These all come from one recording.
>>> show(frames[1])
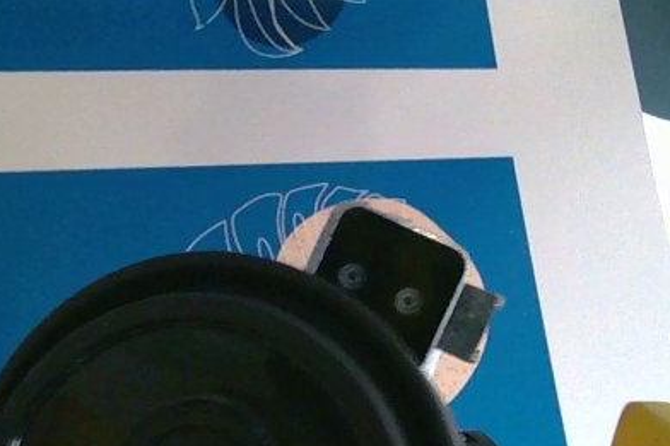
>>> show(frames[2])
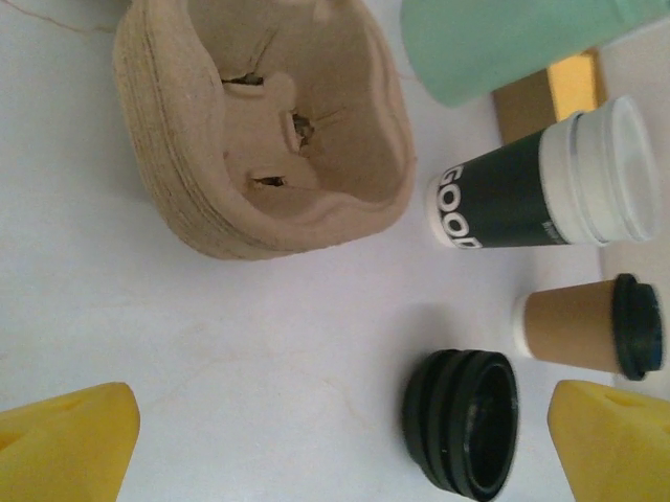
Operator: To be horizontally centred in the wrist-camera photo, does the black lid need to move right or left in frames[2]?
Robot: Left.
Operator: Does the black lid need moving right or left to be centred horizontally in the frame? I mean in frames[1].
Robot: Right.
